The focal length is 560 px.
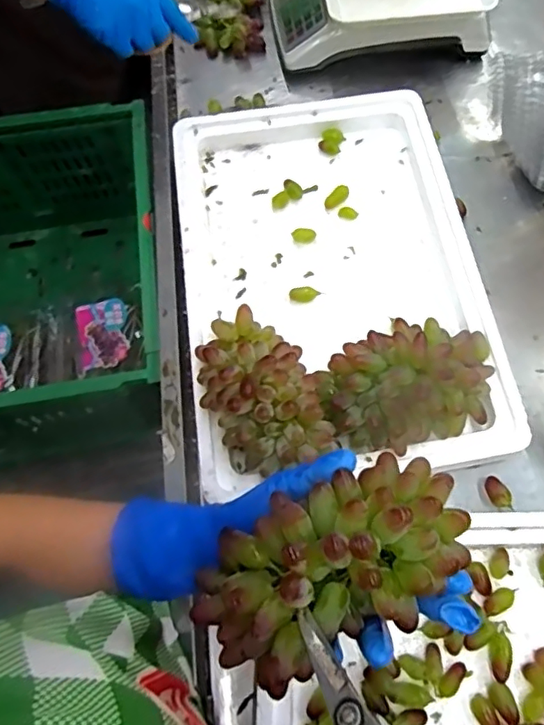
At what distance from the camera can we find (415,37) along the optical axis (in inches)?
26.13

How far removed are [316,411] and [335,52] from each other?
0.495 m

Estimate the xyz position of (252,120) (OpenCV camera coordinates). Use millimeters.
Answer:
(-17, -289, 637)

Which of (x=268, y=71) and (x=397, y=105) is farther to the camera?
(x=268, y=71)

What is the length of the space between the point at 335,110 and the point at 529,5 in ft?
1.272

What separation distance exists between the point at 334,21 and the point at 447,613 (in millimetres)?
636

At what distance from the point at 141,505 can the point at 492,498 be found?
1.033 ft

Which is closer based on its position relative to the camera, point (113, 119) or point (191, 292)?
point (191, 292)

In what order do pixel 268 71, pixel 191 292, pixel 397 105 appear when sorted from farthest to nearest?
1. pixel 268 71
2. pixel 397 105
3. pixel 191 292

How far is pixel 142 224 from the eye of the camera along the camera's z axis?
64.6 cm

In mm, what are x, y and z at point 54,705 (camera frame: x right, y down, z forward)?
(-77, 124, 227)

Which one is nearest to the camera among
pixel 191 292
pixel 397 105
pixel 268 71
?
pixel 191 292

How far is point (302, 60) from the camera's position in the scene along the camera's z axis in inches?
26.99

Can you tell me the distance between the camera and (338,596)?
0.937 ft

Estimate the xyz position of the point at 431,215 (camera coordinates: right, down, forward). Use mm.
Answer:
(186, -172, 600)

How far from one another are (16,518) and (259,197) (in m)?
0.413

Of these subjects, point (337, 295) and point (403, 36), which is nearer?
point (337, 295)

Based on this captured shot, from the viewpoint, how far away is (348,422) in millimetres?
476

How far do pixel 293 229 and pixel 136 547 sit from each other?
0.382 m

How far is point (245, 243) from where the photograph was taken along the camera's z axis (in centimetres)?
61.6

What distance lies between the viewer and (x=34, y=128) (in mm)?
727

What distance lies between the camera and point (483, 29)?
65.1cm

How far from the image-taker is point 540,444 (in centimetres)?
52.9
